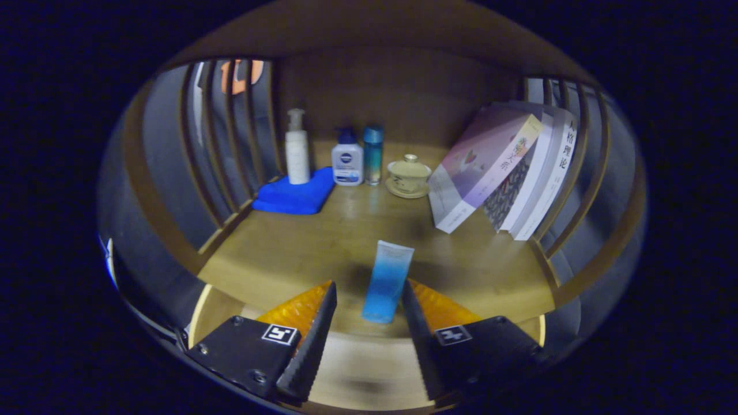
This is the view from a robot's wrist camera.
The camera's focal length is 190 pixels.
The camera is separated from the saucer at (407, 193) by 0.336m.
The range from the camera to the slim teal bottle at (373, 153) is 0.345m.
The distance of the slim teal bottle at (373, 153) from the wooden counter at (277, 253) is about 0.264m.
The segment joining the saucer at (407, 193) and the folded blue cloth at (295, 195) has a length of 0.201m.
